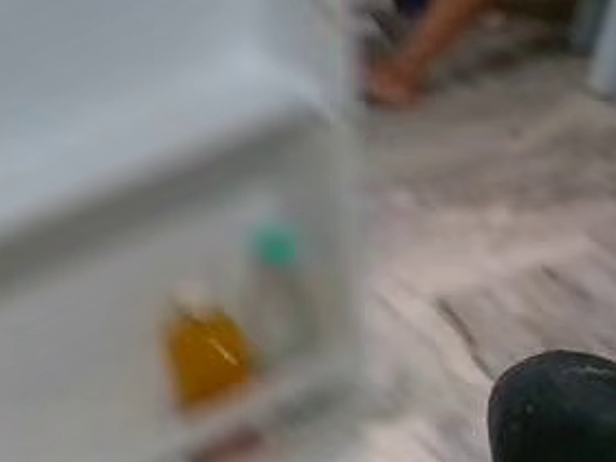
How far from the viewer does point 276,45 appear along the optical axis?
2.053 feet

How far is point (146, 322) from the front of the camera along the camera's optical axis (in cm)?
64.6

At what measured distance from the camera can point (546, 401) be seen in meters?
0.094

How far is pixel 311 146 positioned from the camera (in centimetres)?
64.3

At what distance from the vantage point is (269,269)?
69.3cm

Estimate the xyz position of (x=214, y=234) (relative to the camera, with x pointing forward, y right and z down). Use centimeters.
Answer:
(64.6, -6.7, 0.2)

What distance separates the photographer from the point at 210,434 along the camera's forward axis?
705 millimetres

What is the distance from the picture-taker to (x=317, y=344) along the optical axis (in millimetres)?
750

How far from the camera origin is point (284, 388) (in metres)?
0.718

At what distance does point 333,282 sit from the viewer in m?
0.695

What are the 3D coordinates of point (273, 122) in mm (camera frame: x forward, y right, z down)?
(616, -24, -72)
